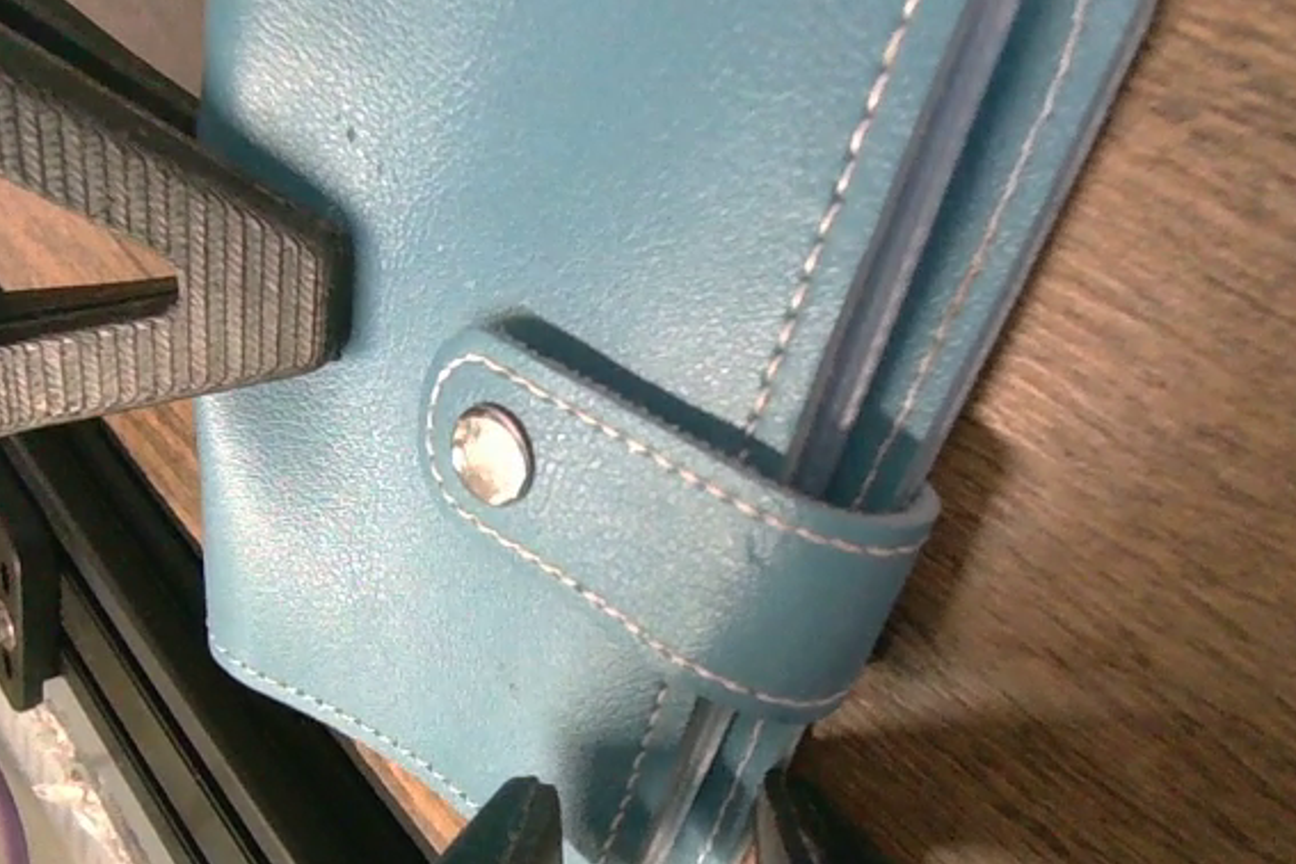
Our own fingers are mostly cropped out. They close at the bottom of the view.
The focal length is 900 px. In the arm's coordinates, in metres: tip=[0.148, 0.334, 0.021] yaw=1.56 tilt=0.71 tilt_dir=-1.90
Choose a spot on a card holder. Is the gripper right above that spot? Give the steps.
Card holder: pixel (595, 497)
Where the gripper would land: (659, 829)
Gap right in the picture ≈ 0.001 m
Gap up in the picture ≈ 0.038 m
Picture right, in the arm's axes = (cos(yaw), sin(yaw)) = (cos(1.56), sin(1.56)) = (0.011, 1.000)
Picture up, in the arm's axes = (-sin(yaw), cos(yaw)) = (-1.000, 0.011)
Move = gap right · picture right + gap up · picture up = 0.001 · (0.011, 1.000) + 0.038 · (-1.000, 0.011) = (-0.038, 0.001) m
Target = tip + move = (0.148, 0.334) + (-0.038, 0.001) = (0.110, 0.335) m
Distance to move = √((-0.038)² + 0.001²) = 0.038 m
Lined up (within 0.02 m)? 0.038 ≥ 0.02, so no
